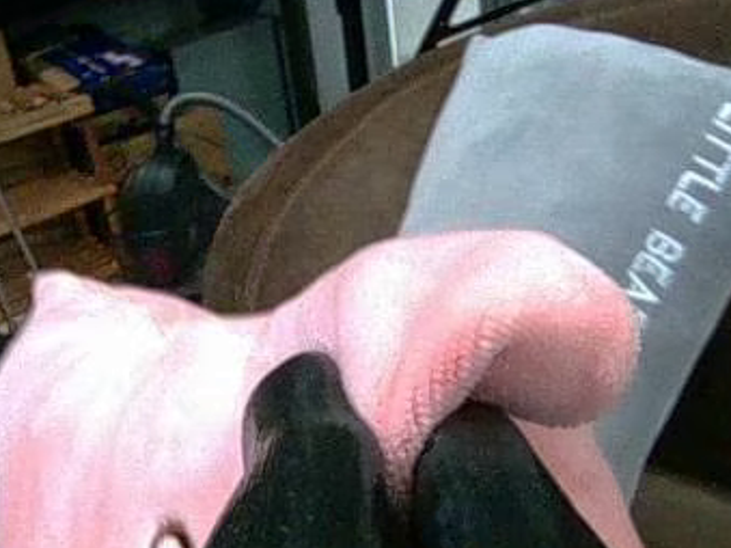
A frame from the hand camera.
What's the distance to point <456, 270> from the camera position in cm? 8.7
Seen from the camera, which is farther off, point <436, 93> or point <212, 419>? point <436, 93>
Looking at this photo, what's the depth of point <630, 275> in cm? 52.2
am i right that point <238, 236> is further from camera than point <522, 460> Yes.
